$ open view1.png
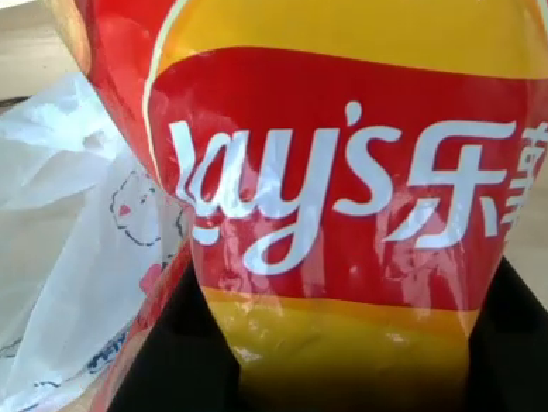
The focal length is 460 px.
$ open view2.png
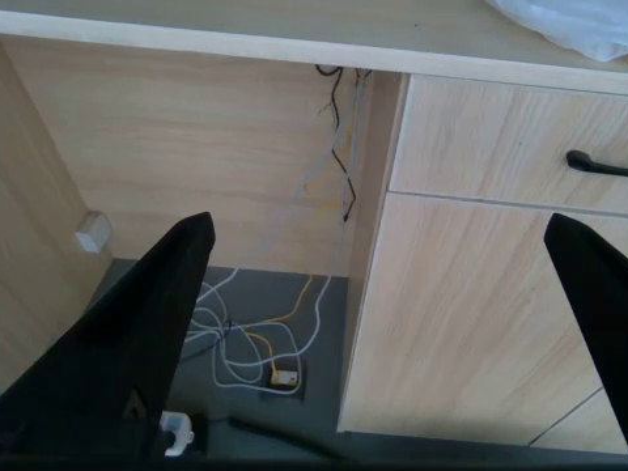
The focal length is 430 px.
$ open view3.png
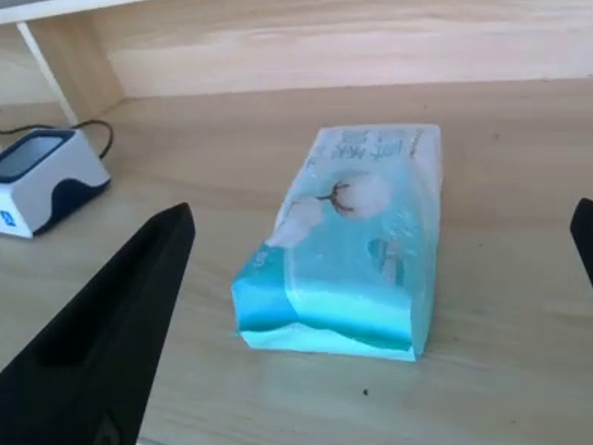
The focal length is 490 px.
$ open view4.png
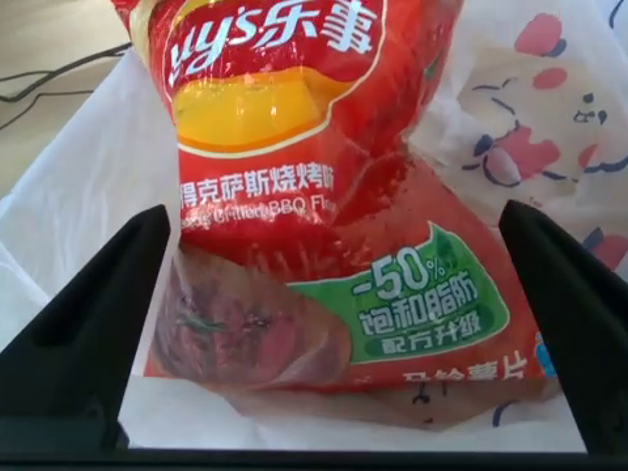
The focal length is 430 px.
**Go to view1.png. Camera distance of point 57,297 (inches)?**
around 11.8 inches

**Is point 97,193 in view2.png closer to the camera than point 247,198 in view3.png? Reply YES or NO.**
NO

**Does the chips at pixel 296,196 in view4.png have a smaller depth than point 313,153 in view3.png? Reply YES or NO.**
YES

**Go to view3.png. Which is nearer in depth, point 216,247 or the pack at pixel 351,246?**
the pack at pixel 351,246

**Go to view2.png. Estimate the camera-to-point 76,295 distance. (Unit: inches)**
around 48.6 inches

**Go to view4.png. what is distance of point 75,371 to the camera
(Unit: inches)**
around 2.7 inches

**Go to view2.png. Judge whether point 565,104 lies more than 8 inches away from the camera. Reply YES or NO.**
YES

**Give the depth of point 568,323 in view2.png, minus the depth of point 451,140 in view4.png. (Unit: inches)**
14.2 inches

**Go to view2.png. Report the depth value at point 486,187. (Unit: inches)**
around 16.7 inches

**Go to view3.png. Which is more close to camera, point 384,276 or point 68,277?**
point 384,276

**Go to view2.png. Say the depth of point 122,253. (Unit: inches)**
around 53.7 inches

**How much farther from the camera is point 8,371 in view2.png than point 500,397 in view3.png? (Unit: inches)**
32.3 inches

